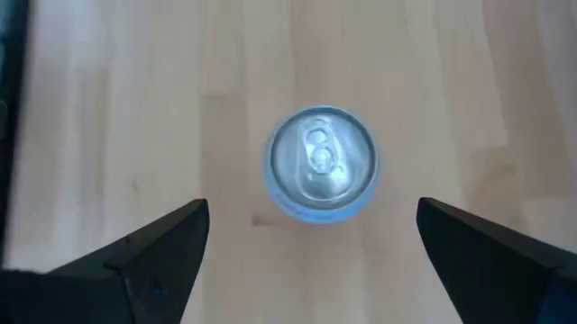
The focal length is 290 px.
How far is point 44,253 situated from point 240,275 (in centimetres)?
18.2

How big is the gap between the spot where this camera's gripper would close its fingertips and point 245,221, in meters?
0.159

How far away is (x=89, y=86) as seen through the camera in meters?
0.290

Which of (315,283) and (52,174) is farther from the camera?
(52,174)

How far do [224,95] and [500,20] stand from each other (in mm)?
268

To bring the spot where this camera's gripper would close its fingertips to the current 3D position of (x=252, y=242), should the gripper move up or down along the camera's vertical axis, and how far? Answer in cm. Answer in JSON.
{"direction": "down", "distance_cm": 5.0}

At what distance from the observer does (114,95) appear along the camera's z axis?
0.940ft

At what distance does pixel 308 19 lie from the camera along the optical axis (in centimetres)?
28.6

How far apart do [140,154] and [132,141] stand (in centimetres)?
1.5

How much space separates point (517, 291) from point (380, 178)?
0.192 metres

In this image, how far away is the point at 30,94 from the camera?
29.4 cm

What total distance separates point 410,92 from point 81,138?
31.4 centimetres

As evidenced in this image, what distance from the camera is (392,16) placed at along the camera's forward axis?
28.1cm

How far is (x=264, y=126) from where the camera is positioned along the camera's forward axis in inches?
10.65

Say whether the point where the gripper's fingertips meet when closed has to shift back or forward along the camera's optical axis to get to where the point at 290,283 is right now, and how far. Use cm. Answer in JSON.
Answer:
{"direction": "forward", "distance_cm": 13.7}

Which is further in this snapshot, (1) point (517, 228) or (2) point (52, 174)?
(2) point (52, 174)

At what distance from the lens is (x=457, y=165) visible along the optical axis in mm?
253

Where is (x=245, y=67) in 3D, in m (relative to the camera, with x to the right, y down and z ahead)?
(-0.041, -0.092, 0.282)

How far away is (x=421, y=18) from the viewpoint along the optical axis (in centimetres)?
27.9

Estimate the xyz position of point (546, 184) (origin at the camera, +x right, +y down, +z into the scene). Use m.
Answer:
(0.218, 0.018, 0.246)

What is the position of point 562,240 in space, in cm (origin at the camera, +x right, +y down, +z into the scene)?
(22.3, 6.4, 23.8)

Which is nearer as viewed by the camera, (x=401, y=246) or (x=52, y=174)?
(x=401, y=246)

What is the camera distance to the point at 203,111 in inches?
10.92

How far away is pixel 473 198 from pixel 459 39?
148 mm

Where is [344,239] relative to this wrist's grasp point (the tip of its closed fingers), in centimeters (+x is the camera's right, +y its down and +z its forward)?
(3.7, 4.7, 14.0)
